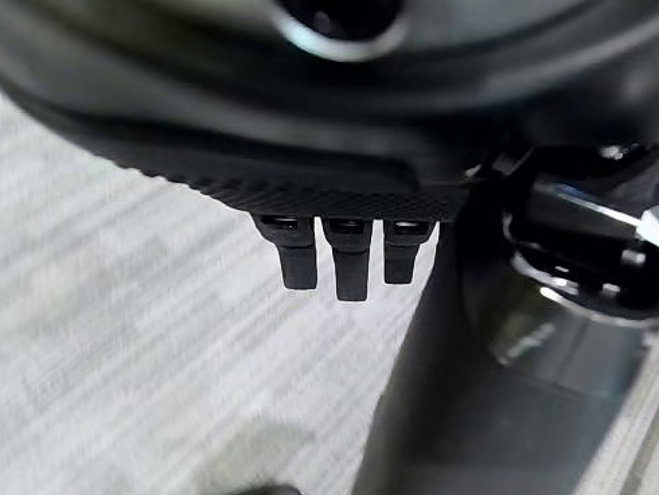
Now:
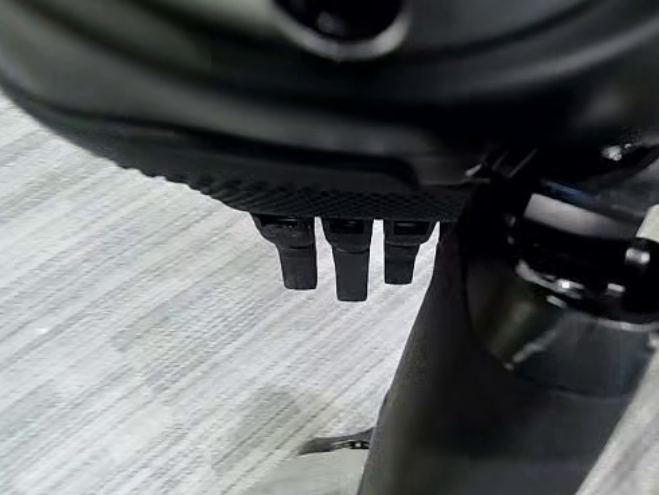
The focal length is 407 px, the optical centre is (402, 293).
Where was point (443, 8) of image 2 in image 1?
on the gripper
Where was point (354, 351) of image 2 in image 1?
[209, 409]
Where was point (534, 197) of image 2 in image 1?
moved
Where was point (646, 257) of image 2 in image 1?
on the gripper
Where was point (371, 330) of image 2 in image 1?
[229, 383]
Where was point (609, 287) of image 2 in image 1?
on the gripper
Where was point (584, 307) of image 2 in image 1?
on the gripper
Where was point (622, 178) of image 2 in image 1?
on the gripper
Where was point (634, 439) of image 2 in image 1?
hidden
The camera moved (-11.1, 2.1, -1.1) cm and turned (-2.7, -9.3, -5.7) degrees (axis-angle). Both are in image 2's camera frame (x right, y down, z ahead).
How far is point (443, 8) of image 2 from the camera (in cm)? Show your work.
Same point in image 1: it moves with the camera, so can't triangulate
Estimated depth ~ 4.3 cm
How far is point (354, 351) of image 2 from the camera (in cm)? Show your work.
Same point in image 1: (209, 409)
Lens distortion: small
Without the rotation = (209, 409) rotated by (2.7, 9.3, 5.7) degrees = (278, 367)
Disparity in x = 278 - 354 = -76 px
Pixels from centre = 278 - 402 = -124 px
Depth = (focal length * move right - pixels from centre * move ahead) / disparity = (407 * (-11.1) - (-124) * (-1.1)) / (-76) = (-4517.7 - 136.4) / (-76) = -4654.1 / (-76) = 61.2 cm
